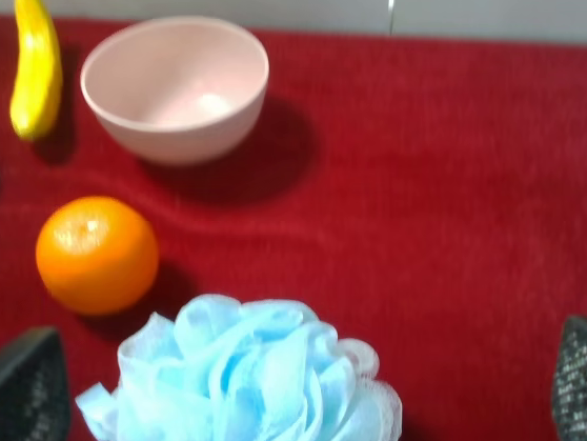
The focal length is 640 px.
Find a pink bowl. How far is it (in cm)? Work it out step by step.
Position in the image: (177, 135)
Opposite edges: (81, 91), (265, 91)
Size in the image = 265 - 81 = 184 px
Actual size ~ 14.1 cm
Depth = focal length * actual size / size in the image = 640 * 14.1 / 184 = 49.0 cm
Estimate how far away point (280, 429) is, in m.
0.284
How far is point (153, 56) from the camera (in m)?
0.572
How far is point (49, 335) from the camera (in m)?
0.103
